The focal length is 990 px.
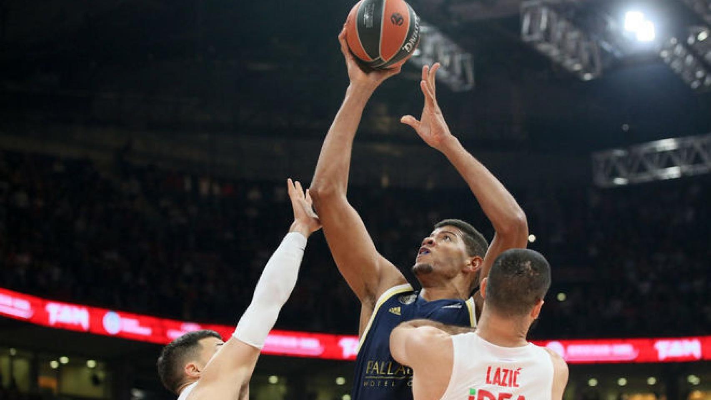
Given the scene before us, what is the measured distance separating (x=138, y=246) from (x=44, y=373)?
2.68 metres

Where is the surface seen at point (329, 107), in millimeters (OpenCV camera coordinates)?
(-531, -1911, 20453)

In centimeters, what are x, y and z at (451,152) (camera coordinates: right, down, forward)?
(39, -19, 398)

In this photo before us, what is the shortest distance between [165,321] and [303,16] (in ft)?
20.8

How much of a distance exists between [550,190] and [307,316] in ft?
24.6

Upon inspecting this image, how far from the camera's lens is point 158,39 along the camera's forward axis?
1855 cm

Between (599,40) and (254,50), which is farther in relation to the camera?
(254,50)

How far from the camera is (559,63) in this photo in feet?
54.1

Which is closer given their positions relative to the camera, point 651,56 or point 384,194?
point 651,56

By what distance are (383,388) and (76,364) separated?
14258mm

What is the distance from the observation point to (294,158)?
20.8m

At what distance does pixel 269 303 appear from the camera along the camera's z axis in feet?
10.6

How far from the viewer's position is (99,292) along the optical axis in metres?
14.5

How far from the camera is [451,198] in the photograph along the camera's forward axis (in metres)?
21.2

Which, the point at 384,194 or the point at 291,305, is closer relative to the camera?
the point at 291,305

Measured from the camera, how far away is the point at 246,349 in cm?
312

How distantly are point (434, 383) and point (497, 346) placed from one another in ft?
0.74

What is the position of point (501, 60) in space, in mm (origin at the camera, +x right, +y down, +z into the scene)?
(2966, -2822, 20000)

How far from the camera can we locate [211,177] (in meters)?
19.8

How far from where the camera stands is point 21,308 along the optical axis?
1315 cm

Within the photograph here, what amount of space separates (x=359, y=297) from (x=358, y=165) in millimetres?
17211
